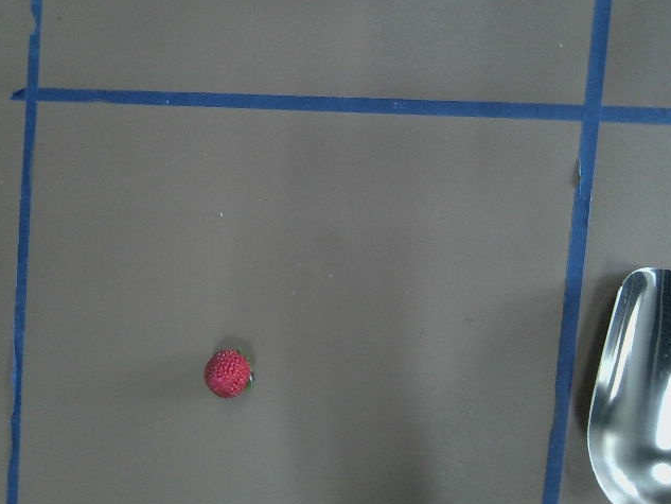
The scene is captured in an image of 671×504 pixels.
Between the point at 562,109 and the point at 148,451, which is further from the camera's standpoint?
the point at 148,451

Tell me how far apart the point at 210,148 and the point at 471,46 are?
0.190 meters

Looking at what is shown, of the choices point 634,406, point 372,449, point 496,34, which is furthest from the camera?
point 372,449

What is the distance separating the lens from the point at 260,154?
1.128ft

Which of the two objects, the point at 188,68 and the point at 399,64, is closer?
the point at 399,64

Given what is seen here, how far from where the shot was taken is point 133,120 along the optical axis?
0.359 meters

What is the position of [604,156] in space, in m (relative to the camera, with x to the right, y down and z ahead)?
(0.168, -0.060, 0.306)

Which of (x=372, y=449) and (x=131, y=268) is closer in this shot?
(x=372, y=449)

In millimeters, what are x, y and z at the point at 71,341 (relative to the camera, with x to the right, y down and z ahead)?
(-202, 68, 374)

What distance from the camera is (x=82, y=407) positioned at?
37.5 centimetres

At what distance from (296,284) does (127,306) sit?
13.0 cm

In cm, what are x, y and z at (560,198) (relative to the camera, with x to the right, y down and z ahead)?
(14.3, -3.4, 31.1)

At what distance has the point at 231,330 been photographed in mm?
353

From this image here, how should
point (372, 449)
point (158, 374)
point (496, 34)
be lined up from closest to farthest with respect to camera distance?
1. point (496, 34)
2. point (372, 449)
3. point (158, 374)

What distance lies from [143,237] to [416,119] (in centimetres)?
21.3

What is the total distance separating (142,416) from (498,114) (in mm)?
331

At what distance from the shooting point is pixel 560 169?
0.311m

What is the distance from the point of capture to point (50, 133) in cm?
37.1

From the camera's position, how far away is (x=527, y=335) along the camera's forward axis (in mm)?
318

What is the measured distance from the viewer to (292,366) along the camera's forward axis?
1.135 ft

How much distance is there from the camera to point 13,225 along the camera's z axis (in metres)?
0.379

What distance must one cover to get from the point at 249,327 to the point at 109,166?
15.9cm

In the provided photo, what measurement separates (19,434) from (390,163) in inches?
13.97
